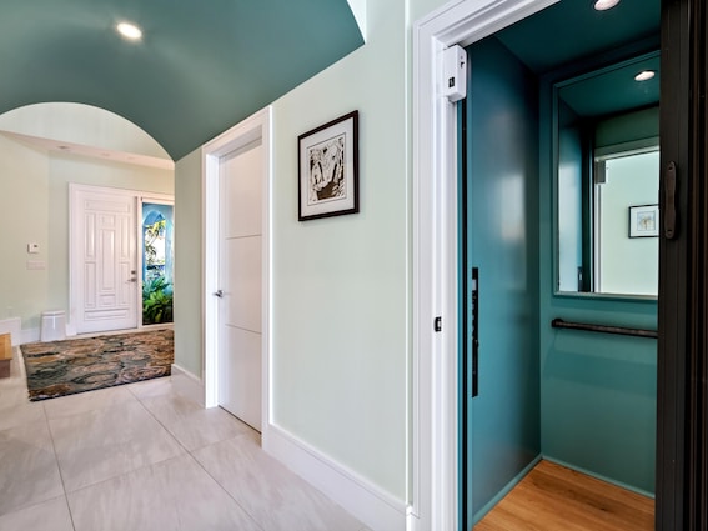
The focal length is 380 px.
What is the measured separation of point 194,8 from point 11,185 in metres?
5.21

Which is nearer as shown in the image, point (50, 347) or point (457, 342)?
point (457, 342)

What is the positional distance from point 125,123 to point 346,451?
595 centimetres

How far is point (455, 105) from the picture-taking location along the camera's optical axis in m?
1.44

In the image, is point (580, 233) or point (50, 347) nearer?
point (580, 233)

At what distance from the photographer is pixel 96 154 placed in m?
5.81

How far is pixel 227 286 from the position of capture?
9.73ft

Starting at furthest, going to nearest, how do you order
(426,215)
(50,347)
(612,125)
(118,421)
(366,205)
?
(50,347), (118,421), (612,125), (366,205), (426,215)

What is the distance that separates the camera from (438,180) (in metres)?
1.40

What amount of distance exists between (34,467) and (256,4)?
268cm

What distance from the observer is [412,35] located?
4.79 feet

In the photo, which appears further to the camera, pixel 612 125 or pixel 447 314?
pixel 612 125

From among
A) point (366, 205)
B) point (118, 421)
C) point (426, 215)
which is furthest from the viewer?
point (118, 421)

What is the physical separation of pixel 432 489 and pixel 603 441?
1.19m

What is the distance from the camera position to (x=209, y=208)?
9.86 ft

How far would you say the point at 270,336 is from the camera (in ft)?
7.46

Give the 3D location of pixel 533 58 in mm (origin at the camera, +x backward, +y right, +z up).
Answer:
(-2047, 966, 1113)

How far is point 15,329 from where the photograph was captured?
209 inches

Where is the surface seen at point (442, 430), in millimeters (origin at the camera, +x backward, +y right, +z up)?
(-1406, 327, -608)

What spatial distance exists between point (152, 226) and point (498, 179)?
662cm

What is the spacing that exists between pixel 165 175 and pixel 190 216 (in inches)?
165

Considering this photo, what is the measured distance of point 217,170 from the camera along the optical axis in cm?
305

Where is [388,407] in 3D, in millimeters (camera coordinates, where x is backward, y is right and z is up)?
(-1577, 145, -588)
